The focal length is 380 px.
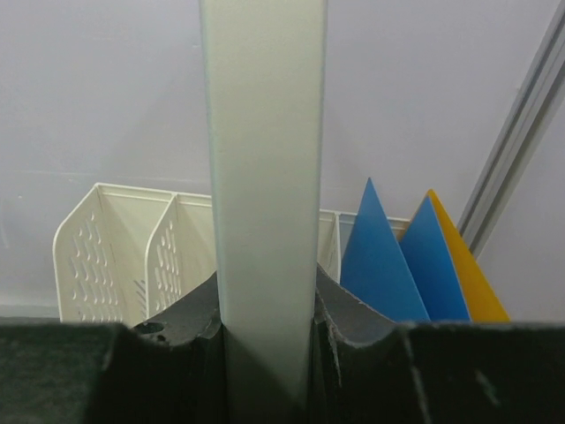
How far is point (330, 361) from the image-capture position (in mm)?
67

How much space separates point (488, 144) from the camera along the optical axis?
0.45m

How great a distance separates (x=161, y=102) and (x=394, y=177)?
0.29m

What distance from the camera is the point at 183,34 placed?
14.79 inches

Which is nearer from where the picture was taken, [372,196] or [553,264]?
[372,196]

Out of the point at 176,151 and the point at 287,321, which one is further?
the point at 176,151

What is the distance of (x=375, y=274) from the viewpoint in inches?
11.75

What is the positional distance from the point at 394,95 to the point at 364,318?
1.253ft

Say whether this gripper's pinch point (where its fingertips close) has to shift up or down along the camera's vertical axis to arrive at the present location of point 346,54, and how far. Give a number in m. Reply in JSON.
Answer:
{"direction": "up", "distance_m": 0.178}

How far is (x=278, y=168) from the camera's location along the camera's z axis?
72 mm

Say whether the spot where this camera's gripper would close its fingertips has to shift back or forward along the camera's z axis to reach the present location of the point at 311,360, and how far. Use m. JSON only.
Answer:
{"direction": "back", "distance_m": 0.059}

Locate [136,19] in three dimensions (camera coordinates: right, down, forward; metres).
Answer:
(-0.142, -0.187, 0.367)

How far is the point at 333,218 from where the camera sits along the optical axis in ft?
1.24

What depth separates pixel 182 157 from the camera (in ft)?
1.48

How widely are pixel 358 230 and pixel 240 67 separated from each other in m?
0.30

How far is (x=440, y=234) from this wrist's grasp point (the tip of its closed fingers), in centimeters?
19.2

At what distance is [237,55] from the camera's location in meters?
0.06

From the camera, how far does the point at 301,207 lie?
0.07 meters

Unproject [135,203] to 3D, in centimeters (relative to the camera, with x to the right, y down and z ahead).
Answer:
(-15.2, -0.9, 39.1)

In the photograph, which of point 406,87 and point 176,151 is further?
point 176,151

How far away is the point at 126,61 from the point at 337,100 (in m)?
0.23

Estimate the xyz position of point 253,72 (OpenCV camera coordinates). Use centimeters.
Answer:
(-0.5, -2.4, 6.5)

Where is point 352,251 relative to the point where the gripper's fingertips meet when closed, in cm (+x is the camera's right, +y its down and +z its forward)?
(7.1, 2.0, 21.1)

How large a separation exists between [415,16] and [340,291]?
1.196 feet

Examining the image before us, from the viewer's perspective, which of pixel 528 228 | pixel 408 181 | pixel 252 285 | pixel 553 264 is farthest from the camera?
pixel 408 181

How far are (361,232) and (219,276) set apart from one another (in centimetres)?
27.5

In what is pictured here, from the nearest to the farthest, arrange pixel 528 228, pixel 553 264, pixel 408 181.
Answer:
pixel 553 264 → pixel 528 228 → pixel 408 181
